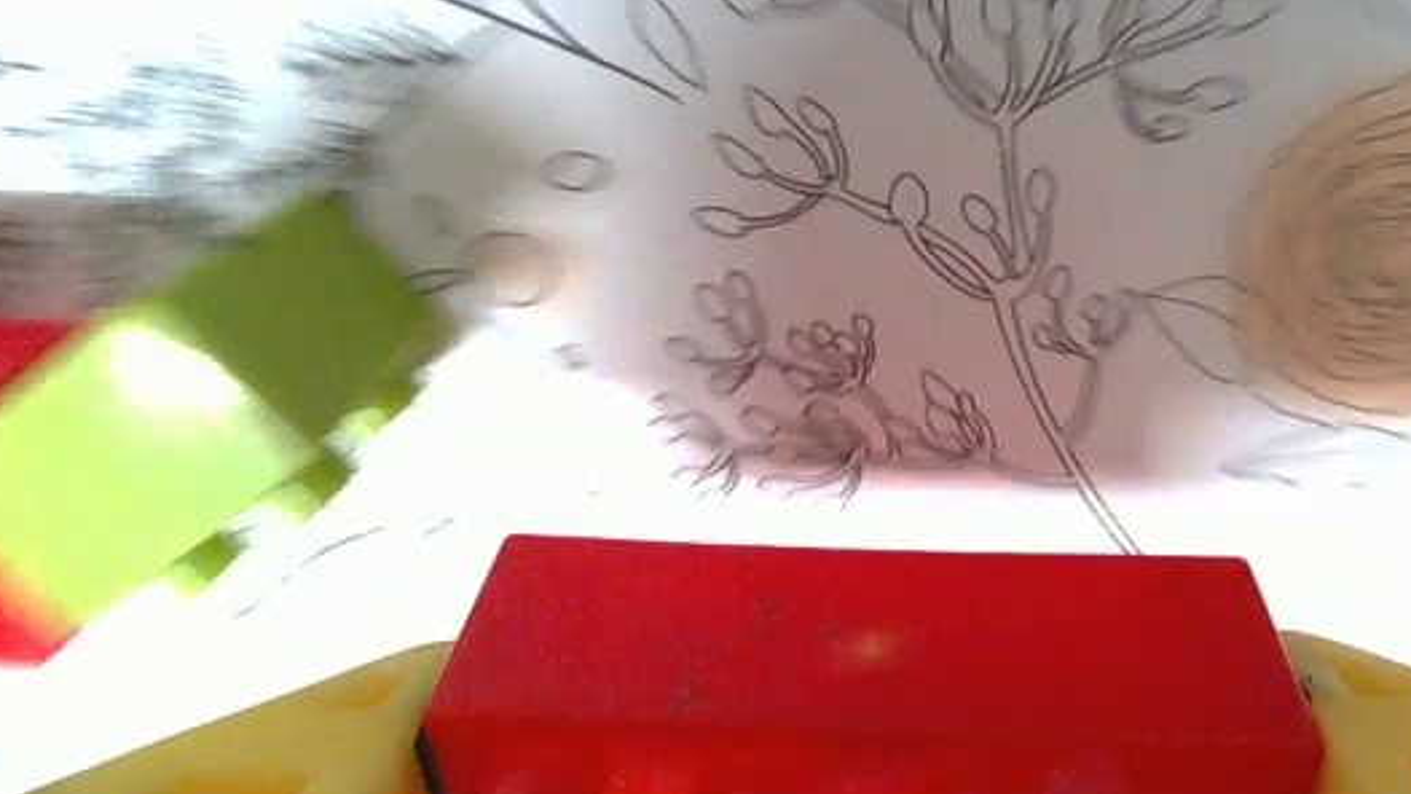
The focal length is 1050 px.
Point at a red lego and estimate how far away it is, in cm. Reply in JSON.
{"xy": [693, 741], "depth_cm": 7.2}
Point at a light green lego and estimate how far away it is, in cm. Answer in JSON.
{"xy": [210, 403], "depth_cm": 8.6}
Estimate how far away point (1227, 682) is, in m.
0.075
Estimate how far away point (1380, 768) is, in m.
0.068
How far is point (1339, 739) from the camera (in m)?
0.073
